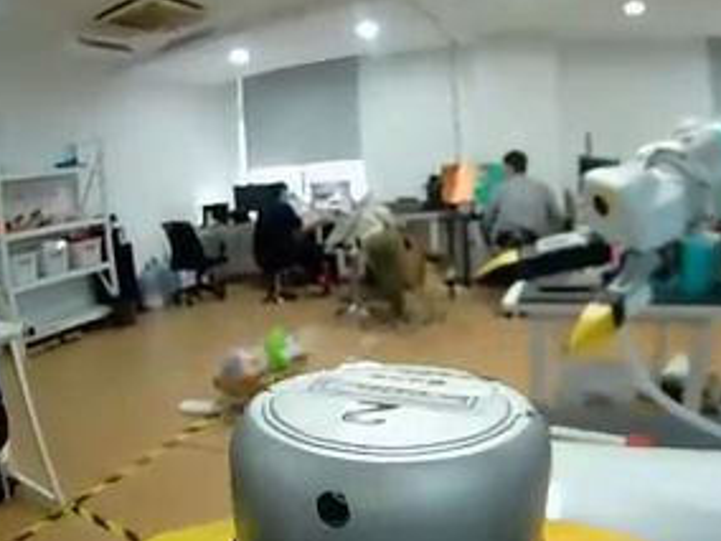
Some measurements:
Report the depth value at the point at (351, 44). Give it in metres.
4.92

What is the range offset of the point at (206, 227) behind the point at (521, 207) (metres)?
1.68

Would you say the point at (72, 400) lies more than 6 m from where the camera is?
No.

does the camera sit more than 1.7 m from the point at (671, 29)
Yes.

Say the depth of the point at (217, 283). Give it in metres.
5.66

So how far away from us is the point at (242, 181) in this picture (metres)?
6.02

How long would a straight line from the point at (72, 400) to the point at (206, 227) be (metres)?
2.99

